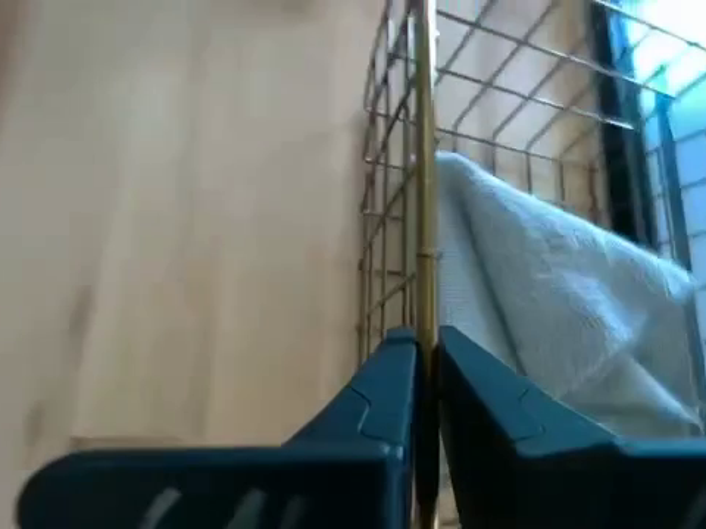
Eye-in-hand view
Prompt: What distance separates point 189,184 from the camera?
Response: 21 cm

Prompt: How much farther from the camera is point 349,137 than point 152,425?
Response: 6 cm

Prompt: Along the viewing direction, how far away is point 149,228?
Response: 20 cm

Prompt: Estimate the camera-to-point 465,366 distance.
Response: 8 cm

